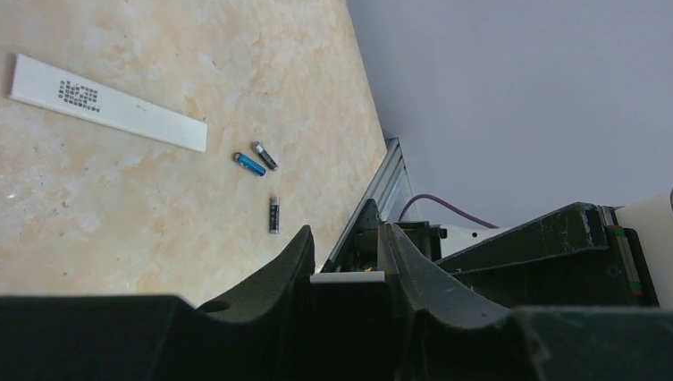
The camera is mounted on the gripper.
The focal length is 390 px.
Question: camera to the spot at pixel (x=513, y=315) distance pls
Roughly is fine.
Answer: about 4cm

Question: depth check: the spot at pixel (x=328, y=321) beyond the spot at pixel (x=508, y=292)?
Answer: nope

Question: Tell me how far into the scene the spot at pixel (x=20, y=86) sits, measured from the camera. Roughly is fine.
Answer: about 24cm

Question: Which is nearest the camera out of the spot at pixel (x=433, y=316) and the spot at pixel (x=200, y=300)?
Answer: the spot at pixel (x=433, y=316)

Question: camera to the spot at pixel (x=167, y=215) distance pls
Roughly is fine.
Answer: about 33cm

